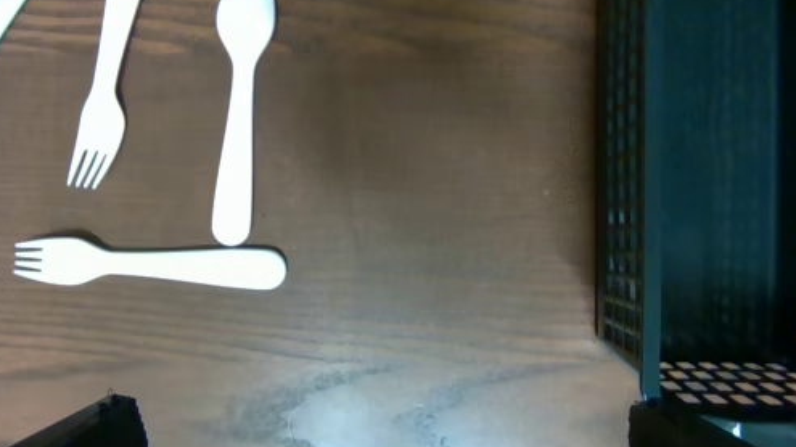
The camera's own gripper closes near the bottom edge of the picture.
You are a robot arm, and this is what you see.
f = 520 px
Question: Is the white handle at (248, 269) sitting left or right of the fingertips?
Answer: left

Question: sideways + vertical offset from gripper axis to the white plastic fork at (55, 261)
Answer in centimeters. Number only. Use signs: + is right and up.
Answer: [-18.7, -7.2]

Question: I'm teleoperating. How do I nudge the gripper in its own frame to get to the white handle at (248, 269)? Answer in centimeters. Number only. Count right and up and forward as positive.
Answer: [-7.4, -7.5, 19.2]

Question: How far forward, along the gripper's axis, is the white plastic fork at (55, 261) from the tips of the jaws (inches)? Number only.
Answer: 7.7

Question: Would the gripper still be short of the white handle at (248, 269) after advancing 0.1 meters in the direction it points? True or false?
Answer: true

